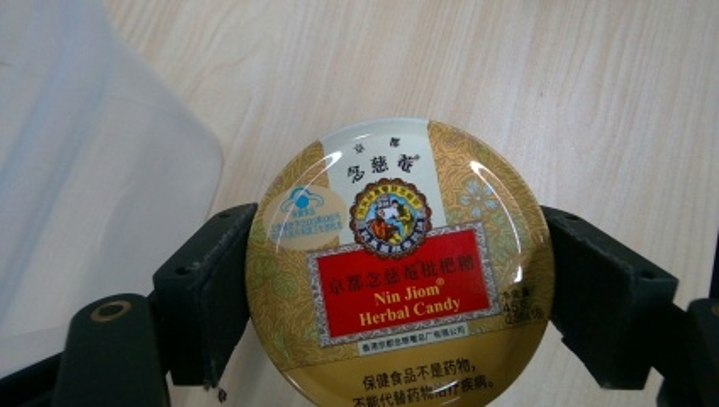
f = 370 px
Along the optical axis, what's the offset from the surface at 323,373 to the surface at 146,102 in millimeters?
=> The surface at 146,102 is farther by 100 mm.
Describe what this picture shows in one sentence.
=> A round gold tin of Nin Jiom Herbal Candy is held between two black gripper fingers above a light wood-grain surface, with a translucent plastic container to the left.
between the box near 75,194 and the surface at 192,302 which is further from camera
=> That's the box near 75,194.
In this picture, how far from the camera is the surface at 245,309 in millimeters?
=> Roughly 85 mm from the viewpoint.
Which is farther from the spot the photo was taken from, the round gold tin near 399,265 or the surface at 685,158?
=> The surface at 685,158, I'd say.
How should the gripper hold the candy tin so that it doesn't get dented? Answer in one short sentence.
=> Grip it by opposite sides of its rim with gentle, even pressure.
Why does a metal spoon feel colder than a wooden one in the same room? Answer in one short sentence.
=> Metal conducts heat away from your hand faster than wood does.
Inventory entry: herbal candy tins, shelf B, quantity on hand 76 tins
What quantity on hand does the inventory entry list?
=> 76 tins
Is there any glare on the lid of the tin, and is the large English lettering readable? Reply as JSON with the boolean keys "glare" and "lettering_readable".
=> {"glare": true, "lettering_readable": true}
